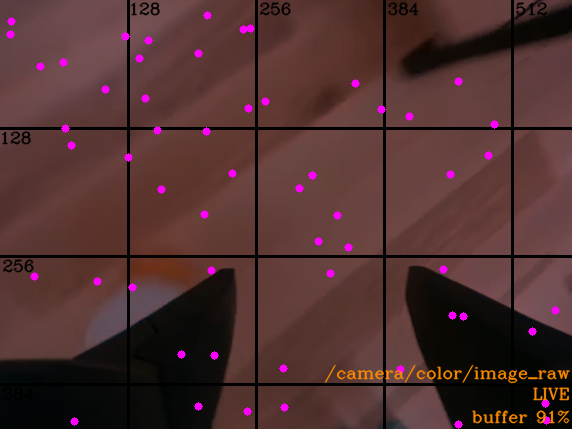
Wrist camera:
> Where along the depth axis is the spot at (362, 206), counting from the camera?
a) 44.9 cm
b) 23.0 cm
b
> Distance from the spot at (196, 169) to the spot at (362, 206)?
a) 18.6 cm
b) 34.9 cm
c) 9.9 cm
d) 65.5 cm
c
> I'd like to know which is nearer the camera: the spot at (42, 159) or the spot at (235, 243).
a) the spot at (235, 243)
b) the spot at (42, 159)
b
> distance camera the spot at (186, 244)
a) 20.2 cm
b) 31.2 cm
a
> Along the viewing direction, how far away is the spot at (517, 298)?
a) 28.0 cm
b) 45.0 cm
a
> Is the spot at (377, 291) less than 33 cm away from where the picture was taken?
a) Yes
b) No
a
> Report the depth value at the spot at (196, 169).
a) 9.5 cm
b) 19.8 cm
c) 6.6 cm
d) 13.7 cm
b
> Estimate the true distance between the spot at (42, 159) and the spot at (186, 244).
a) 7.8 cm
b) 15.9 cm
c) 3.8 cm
a
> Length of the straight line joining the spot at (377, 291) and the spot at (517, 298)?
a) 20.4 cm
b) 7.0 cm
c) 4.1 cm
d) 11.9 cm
d
